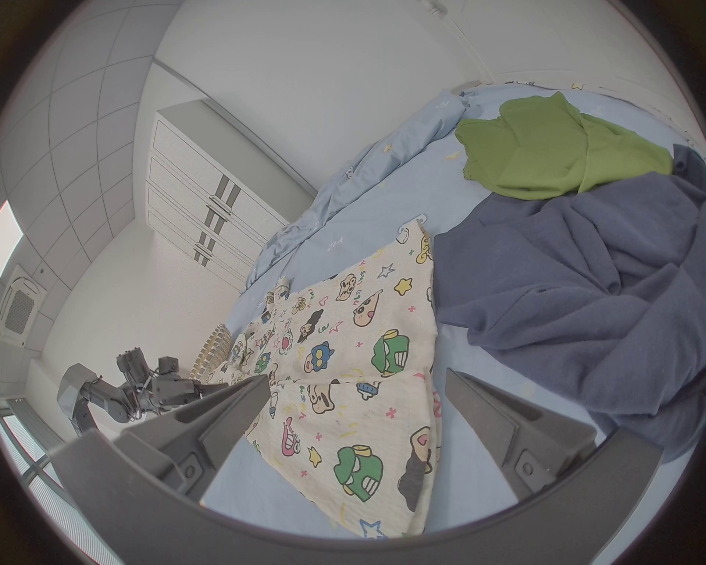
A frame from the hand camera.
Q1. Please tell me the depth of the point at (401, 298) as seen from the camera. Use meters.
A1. 0.202 m

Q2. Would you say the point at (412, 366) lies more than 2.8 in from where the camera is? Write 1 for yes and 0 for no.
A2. 1

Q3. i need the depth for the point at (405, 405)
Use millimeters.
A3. 117 mm

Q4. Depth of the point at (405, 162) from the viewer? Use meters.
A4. 0.497 m

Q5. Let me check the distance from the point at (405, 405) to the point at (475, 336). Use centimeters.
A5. 6.7 cm

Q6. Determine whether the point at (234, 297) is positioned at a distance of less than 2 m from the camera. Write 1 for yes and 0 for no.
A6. 0

